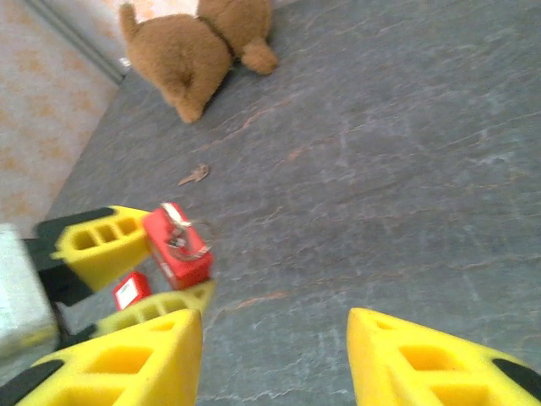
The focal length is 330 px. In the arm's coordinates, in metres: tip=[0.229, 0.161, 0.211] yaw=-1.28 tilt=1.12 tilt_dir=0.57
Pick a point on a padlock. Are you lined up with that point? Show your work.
Padlock: pixel (183, 255)
Going straight down, the gripper lands at: (409, 384)
Offset right in the picture ≈ -0.065 m
Offset up in the picture ≈ 0.044 m
Picture right, in the arm's axes = (cos(yaw), sin(yaw)) = (cos(-1.28), sin(-1.28)) = (0.287, -0.958)
Picture up, in the arm's axes = (-sin(yaw), cos(yaw)) = (0.958, 0.287)
Move = offset right × picture right + offset up × picture up = -0.065 × (0.287, -0.958) + 0.044 × (0.958, 0.287) = (0.023, 0.075) m
Goal = tip + move = (0.229, 0.161) + (0.023, 0.075) = (0.252, 0.236) m
Distance to move = √(0.023² + 0.075²) = 0.078 m
Lined up (within 0.02 m)? 0.078 ≥ 0.02, so no
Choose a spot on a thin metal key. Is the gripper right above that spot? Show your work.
Thin metal key: pixel (199, 172)
Going straight down, the gripper lands at: (409, 384)
Offset right in the picture ≈ -0.227 m
Offset up in the picture ≈ 0.274 m
Picture right, in the arm's axes = (cos(yaw), sin(yaw)) = (cos(-1.28), sin(-1.28)) = (0.287, -0.958)
Picture up, in the arm's axes = (-sin(yaw), cos(yaw)) = (0.958, 0.287)
Move = offset right × picture right + offset up × picture up = -0.227 × (0.287, -0.958) + 0.274 × (0.958, 0.287) = (0.197, 0.296) m
Goal = tip + move = (0.229, 0.161) + (0.197, 0.296) = (0.426, 0.457) m
Distance to move = √(0.197² + 0.296²) = 0.356 m
Lined up (within 0.02 m)? 0.356 ≥ 0.02, so no
